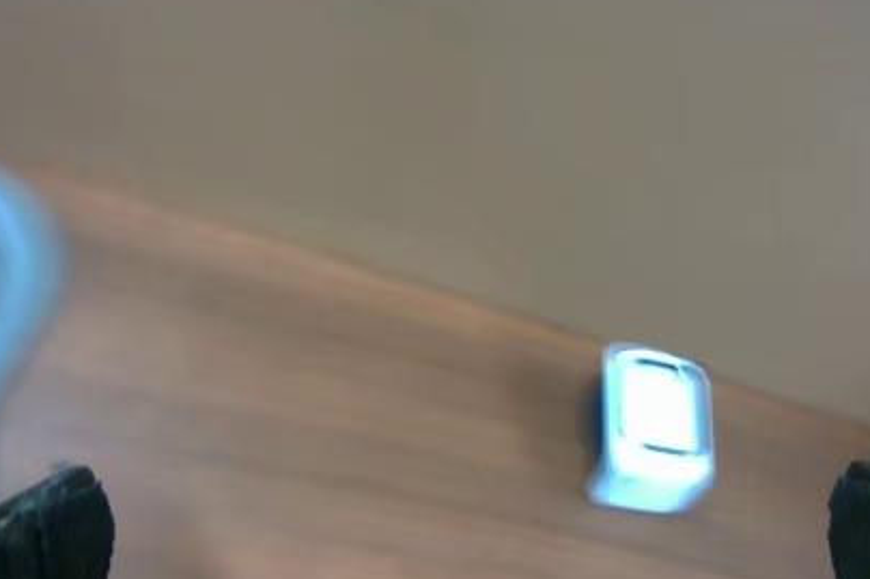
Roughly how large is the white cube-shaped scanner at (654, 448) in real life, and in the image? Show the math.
True size ≈ 14.1 cm
Edge pixels: (647, 511), (666, 353)
Size in pixels = √((666 - 647)² + (511 - 353)²) = 159 px
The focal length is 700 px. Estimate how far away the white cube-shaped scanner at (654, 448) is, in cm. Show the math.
Distance = focal length × true size / size in pixels = 700 × 14.1 / 159 = 62.1 cm
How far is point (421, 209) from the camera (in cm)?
66.1
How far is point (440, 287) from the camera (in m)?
0.731
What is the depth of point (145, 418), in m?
0.528
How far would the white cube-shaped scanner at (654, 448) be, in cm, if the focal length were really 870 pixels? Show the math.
Distance = focal length × true size / size in pixels = 870 × 14.1 / 159 = 77.2 cm
